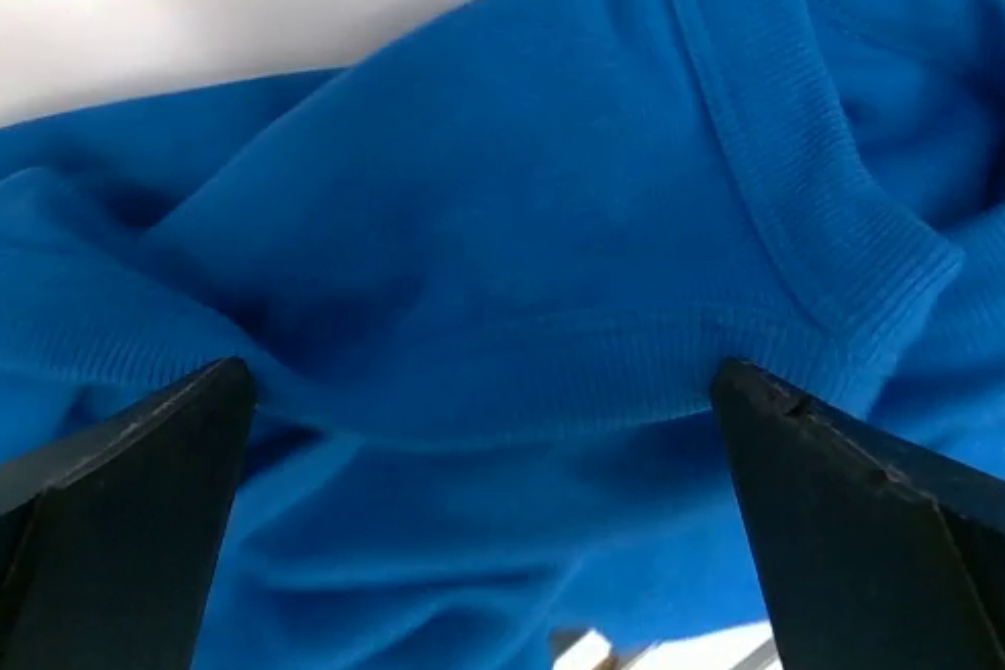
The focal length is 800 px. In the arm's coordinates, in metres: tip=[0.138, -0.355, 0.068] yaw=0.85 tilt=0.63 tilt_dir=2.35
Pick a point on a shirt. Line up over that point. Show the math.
Shirt: at (517, 297)
Going straight down, the gripper lands at: (489, 386)
Gap right in the picture ~ 0.005 m
Gap up in the picture ~ 0.015 m
Picture right, in the arm's axes = (cos(yaw), sin(yaw)) = (cos(0.85), sin(0.85)) = (0.660, 0.751)
Picture up, in the arm's axes = (-sin(yaw), cos(yaw)) = (-0.751, 0.660)
Move = gap right * picture right + gap up * picture up = 0.005 * (0.660, 0.751) + 0.015 * (-0.751, 0.660) = (-0.008, 0.014) m
Target = tip + move = (0.138, -0.355) + (-0.008, 0.014) = (0.130, -0.341) m
Distance to move = sqrt((-0.008)**2 + 0.014**2) = 0.016 m
Lined up to begin with (within 0.02 m)? 0.016 < 0.02, so yes
